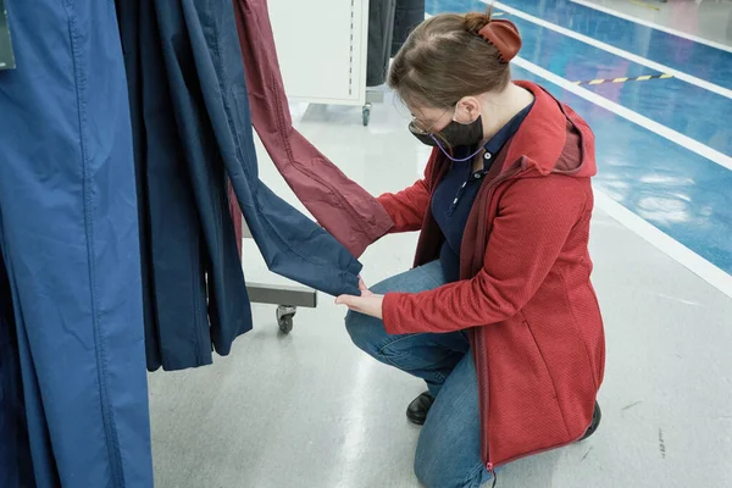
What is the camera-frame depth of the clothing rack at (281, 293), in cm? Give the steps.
Edge pixels: (242, 229), (317, 304)
Physical size parallel to the image plane ≈ 28.0 cm
Size in the image = sqrt((317 - 242)^2 + (304 - 229)^2) = 106 px
Focal length ≈ 720 px
Depth = focal length * physical size / size in the image = 720 * 28.0 / 106 = 190.2 cm
